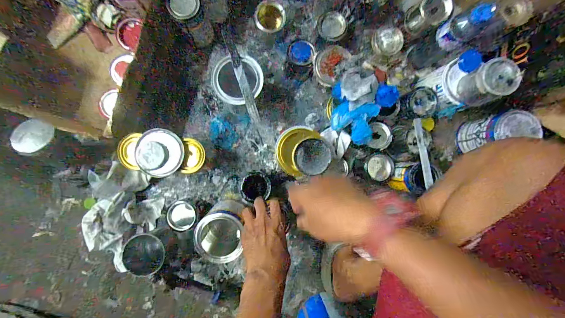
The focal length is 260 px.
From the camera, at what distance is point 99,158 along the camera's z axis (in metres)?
0.566

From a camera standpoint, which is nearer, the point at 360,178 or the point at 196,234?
the point at 196,234

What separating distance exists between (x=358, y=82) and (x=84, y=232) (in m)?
0.706

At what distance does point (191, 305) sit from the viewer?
630 mm

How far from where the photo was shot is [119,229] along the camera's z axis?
1.986 feet

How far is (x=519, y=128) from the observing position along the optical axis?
0.569 metres

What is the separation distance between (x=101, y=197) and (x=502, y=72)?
0.870m

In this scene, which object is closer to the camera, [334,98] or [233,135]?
[334,98]

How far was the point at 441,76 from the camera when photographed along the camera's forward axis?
57.7 cm

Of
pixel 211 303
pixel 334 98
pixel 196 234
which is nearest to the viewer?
pixel 196 234

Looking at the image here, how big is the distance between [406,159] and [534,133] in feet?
0.880

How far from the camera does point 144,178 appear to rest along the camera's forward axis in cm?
61.9

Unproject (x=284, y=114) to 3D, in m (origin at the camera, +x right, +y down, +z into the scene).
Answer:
(0.006, -0.116, 0.677)

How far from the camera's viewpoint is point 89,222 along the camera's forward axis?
0.593 meters

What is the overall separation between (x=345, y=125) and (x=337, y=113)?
3.1 cm

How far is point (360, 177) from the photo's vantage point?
61.6 cm

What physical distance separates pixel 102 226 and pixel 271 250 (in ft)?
1.420

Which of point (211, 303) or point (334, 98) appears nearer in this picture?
point (334, 98)

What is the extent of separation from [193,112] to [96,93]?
0.794ft

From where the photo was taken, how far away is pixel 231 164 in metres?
0.669

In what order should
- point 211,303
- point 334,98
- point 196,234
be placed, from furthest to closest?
point 211,303, point 334,98, point 196,234

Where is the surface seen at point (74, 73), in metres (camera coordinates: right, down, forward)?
(-0.498, -0.205, 0.616)

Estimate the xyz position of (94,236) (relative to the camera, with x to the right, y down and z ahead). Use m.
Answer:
(-0.431, 0.178, 0.592)
